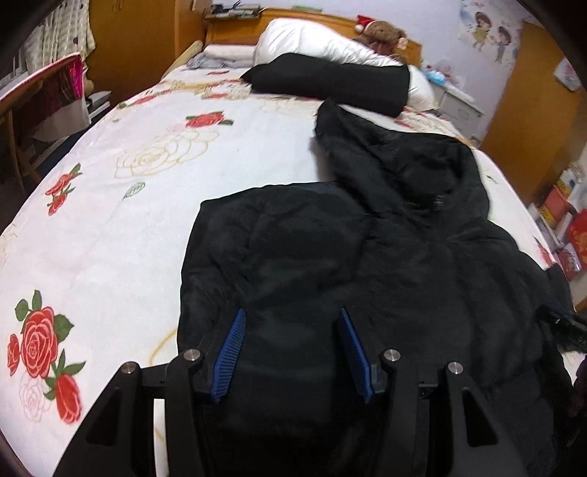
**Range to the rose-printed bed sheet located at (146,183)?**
~25.6 centimeters

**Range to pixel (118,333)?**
~13.8 centimeters

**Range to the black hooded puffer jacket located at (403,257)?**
~15.2 centimeters

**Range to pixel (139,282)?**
~17.0 centimeters

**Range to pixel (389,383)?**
~6.1 centimeters

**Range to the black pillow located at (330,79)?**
~51.8 centimeters

